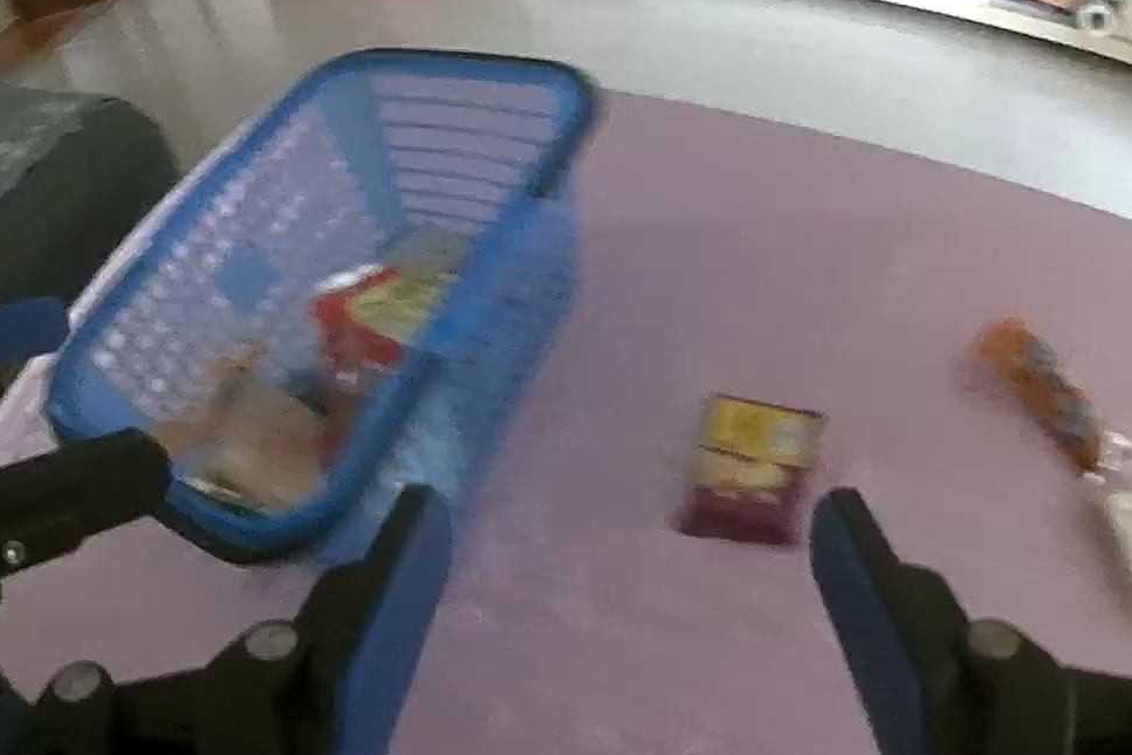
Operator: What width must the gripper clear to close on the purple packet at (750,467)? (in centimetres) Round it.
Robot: 6 cm.
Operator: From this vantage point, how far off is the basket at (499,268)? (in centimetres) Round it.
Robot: 26 cm.
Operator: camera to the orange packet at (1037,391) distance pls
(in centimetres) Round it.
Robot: 32 cm.
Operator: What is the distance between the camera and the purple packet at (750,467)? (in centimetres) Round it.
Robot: 32 cm.
